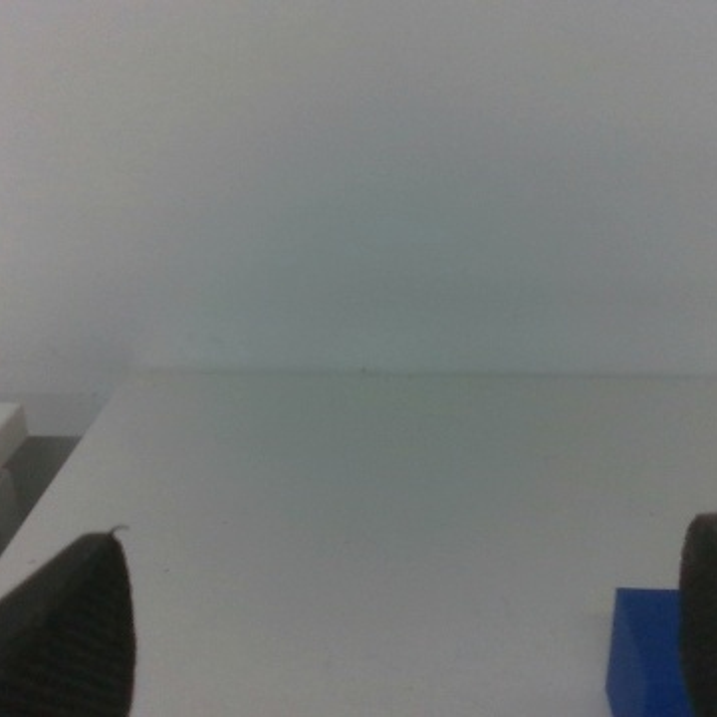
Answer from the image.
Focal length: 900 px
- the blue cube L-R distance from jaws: Right 91 millimetres
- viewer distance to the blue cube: 319 millimetres
